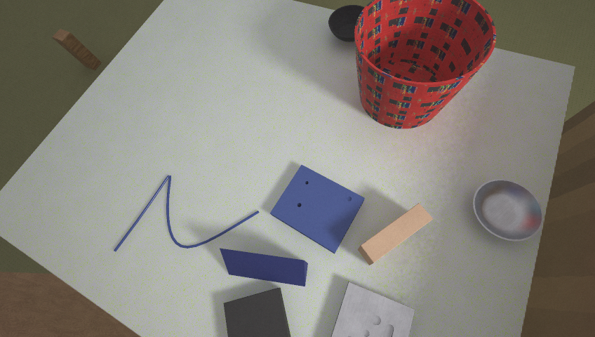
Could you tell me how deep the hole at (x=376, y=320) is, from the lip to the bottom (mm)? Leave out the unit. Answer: 3
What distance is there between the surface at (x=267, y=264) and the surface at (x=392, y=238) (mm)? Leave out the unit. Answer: 230
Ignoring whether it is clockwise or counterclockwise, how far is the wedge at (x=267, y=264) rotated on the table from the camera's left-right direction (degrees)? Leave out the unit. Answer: 8
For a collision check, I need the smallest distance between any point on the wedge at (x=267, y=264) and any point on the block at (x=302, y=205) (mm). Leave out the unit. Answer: 43
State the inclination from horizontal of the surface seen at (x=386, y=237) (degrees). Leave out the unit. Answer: 0
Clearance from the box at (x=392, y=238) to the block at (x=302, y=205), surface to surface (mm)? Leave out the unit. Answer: 35
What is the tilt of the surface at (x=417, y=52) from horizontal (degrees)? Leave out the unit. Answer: 81
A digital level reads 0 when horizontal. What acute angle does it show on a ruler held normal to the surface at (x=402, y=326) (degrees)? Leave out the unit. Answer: 90
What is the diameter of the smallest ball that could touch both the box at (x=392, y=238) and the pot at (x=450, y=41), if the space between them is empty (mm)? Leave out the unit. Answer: 181
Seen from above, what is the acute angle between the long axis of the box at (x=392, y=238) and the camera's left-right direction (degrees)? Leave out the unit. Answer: 34
